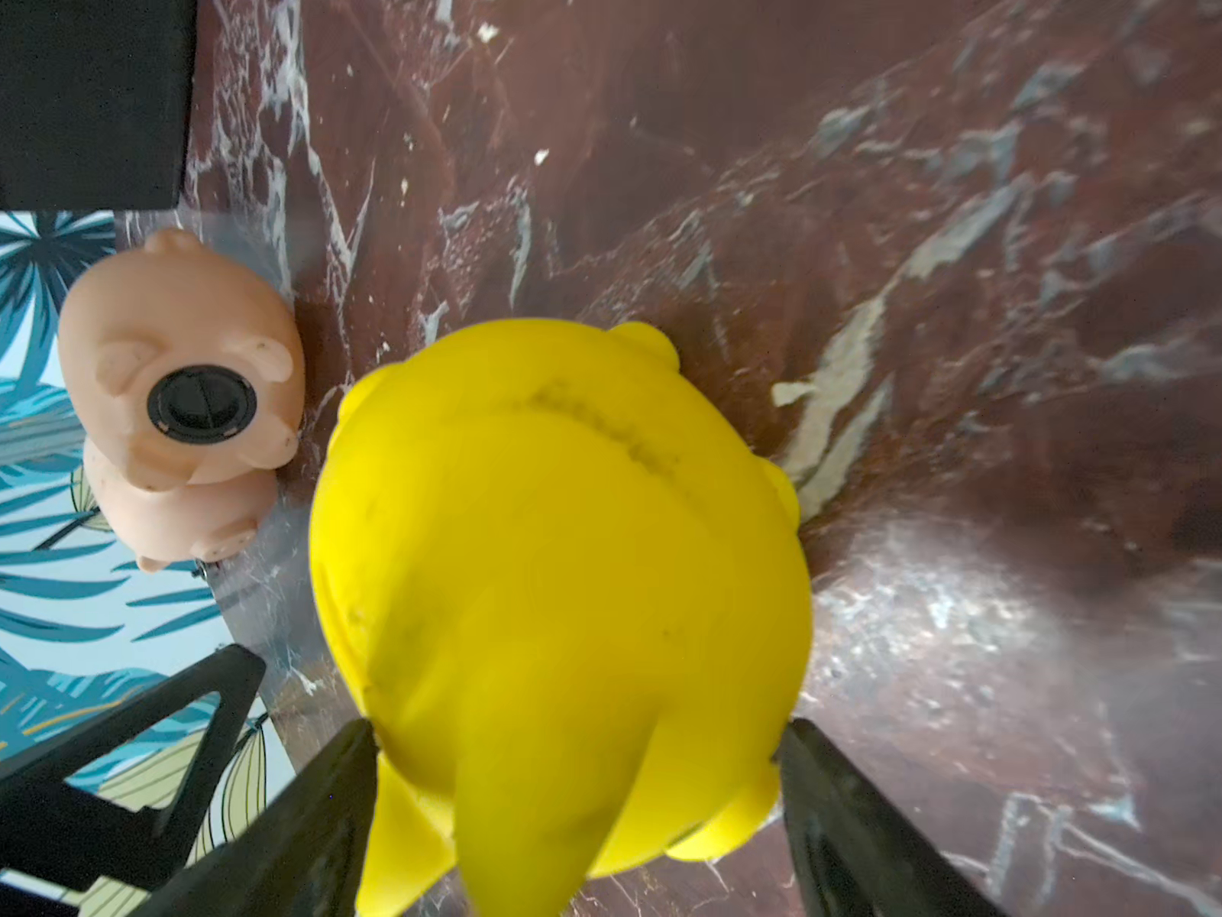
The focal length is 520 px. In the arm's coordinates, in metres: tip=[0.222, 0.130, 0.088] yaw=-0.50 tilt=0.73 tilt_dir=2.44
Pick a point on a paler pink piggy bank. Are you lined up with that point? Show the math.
Paler pink piggy bank: at (176, 338)
Spot straight below the gripper: (576, 745)
Offset right in the picture: about -0.237 m
Offset up in the picture: about 0.048 m
Picture right, in the arm's axes = (cos(yaw), sin(yaw)) = (cos(-0.50), sin(-0.50)) = (0.878, -0.479)
Picture up, in the arm's axes = (-sin(yaw), cos(yaw)) = (0.479, 0.878)
Move = offset right * picture right + offset up * picture up = -0.237 * (0.878, -0.479) + 0.048 * (0.479, 0.878) = (-0.185, 0.156) m
Target = tip + move = (0.222, 0.130) + (-0.185, 0.156) = (0.037, 0.286) m
Distance to move = sqrt((-0.185)^2 + 0.156^2) = 0.242 m
Lined up (within 0.02 m)? 0.242 >= 0.02, so no
